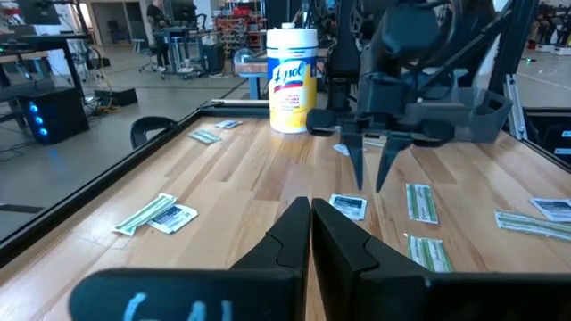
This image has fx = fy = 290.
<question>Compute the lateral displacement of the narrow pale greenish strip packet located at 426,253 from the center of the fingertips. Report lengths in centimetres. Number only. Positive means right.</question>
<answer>14.1</answer>
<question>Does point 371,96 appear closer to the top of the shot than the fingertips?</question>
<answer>yes</answer>
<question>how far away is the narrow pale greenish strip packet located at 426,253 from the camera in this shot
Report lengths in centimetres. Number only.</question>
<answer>31.2</answer>
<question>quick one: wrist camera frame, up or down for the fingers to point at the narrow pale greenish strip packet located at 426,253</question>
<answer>down</answer>
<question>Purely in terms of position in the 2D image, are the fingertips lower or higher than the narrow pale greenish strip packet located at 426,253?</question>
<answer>higher</answer>
